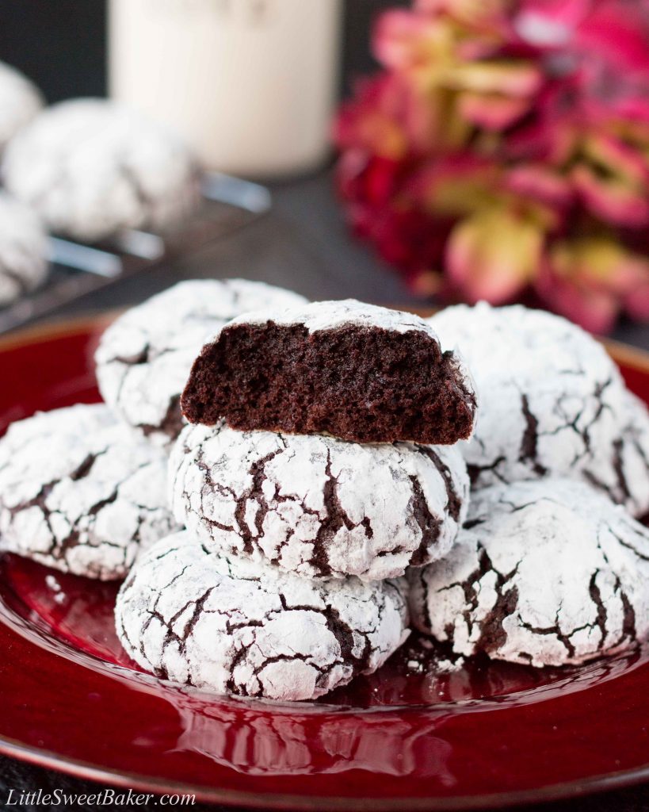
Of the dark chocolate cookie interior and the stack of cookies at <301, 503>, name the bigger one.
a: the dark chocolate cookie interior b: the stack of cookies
b

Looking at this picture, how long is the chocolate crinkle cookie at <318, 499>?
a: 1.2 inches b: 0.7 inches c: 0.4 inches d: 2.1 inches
d

